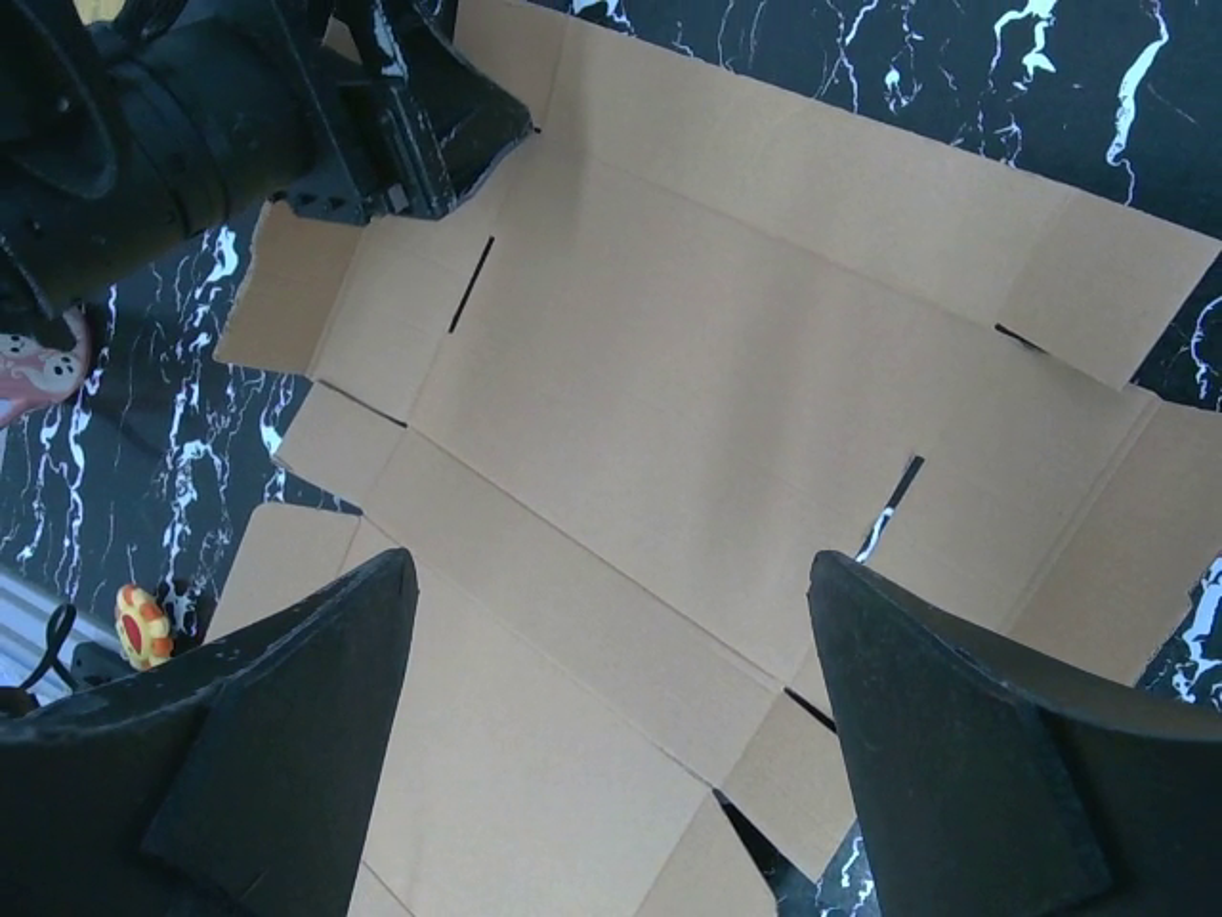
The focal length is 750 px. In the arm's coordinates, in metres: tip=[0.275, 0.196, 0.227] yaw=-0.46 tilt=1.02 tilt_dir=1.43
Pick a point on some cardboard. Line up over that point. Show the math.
Cardboard: at (659, 373)
Going straight down, the gripper lands at: (825, 540)
Error right in the picture ≈ -0.078 m
Error up in the picture ≈ 0.082 m
Picture right, in the arm's axes = (cos(yaw), sin(yaw)) = (cos(-0.46), sin(-0.46)) = (0.896, -0.444)
Picture up, in the arm's axes = (-sin(yaw), cos(yaw)) = (0.444, 0.896)
Move = error right × picture right + error up × picture up = -0.078 × (0.896, -0.444) + 0.082 × (0.444, 0.896) = (-0.033, 0.108) m
Target = tip + move = (0.275, 0.196) + (-0.033, 0.108) = (0.242, 0.304) m
Length of the move = √((-0.033)² + 0.108²) = 0.113 m
Already lined up (within 0.02 m)? 0.113 ≥ 0.02, so no
